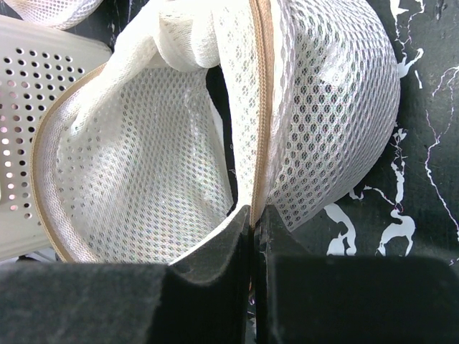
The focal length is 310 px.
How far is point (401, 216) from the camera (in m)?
0.198
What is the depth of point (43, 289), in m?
0.031
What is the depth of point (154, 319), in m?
0.035
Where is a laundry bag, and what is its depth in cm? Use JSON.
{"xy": [132, 185], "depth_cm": 20.4}
